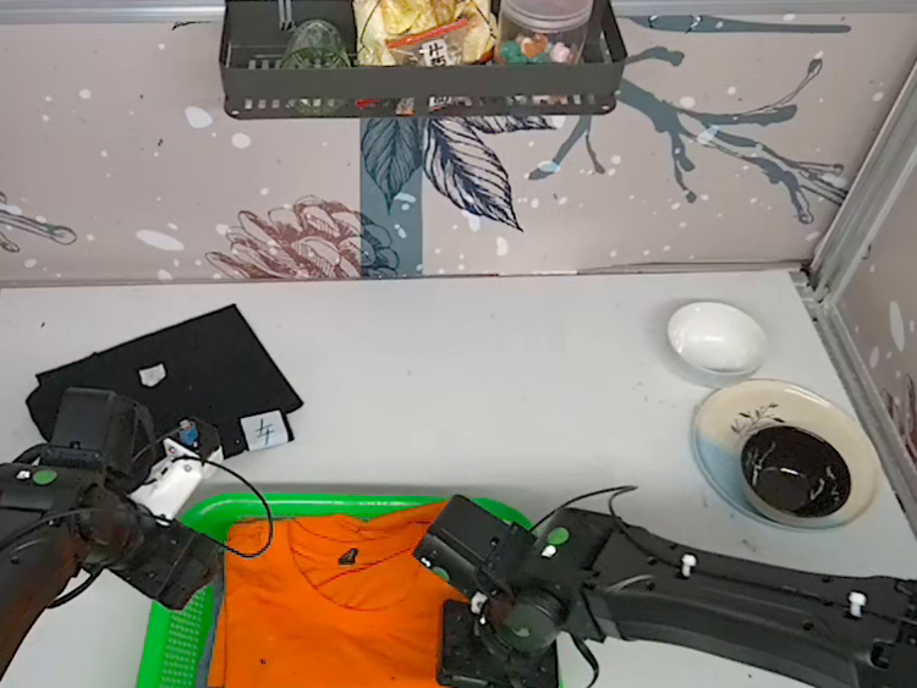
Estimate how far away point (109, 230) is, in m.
1.218
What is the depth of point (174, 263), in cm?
126.3
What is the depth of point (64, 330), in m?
1.188
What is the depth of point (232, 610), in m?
0.884
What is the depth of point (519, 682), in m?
0.713
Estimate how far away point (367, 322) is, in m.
1.192
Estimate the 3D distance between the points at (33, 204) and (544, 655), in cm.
87.6
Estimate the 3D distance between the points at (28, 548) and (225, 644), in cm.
36.8
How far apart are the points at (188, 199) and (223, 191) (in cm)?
4.9
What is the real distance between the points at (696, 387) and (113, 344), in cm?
74.1
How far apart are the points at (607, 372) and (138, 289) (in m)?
0.646
